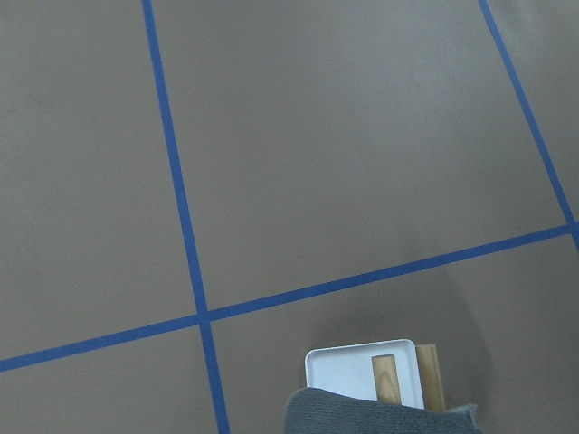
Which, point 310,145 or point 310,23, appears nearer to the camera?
point 310,145

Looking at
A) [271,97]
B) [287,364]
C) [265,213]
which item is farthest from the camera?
[271,97]

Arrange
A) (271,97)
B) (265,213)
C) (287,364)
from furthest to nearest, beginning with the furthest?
(271,97), (265,213), (287,364)

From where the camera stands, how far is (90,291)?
391 millimetres

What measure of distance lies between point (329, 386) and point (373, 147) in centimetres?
24.6

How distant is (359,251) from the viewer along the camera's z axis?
1.389 ft

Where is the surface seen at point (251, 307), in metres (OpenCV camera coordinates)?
(-0.037, 0.084, 0.400)

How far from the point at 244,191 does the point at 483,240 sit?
25.3 centimetres

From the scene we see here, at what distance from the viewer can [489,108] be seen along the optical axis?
0.478m

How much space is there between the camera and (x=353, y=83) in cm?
47.0

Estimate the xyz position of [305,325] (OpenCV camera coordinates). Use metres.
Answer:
(0.015, 0.102, 0.401)

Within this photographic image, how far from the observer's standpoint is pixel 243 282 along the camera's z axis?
0.406 meters

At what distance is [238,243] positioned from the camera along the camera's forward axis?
0.414m

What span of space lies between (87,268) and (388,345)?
0.294 m

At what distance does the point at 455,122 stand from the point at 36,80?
45.1cm

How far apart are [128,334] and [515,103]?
482 millimetres

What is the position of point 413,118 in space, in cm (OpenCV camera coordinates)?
(13.7, -11.1, 46.6)

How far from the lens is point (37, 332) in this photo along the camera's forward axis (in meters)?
0.378

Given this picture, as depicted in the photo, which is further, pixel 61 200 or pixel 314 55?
pixel 314 55

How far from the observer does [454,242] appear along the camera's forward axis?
1.428ft

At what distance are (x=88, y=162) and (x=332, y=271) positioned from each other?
0.267 meters

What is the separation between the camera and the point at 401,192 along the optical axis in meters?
0.443

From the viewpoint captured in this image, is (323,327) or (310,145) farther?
(310,145)
